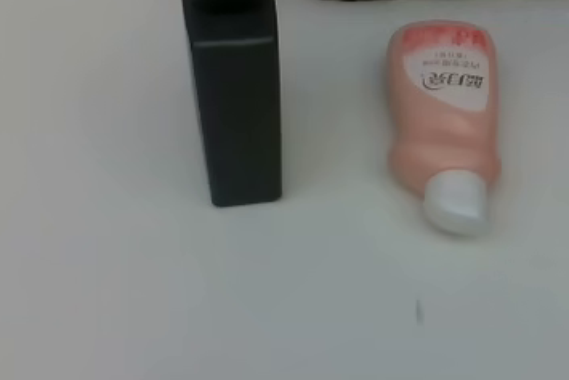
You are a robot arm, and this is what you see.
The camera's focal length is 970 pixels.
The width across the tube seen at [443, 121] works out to 5 cm.
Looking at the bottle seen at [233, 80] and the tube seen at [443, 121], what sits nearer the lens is the bottle.
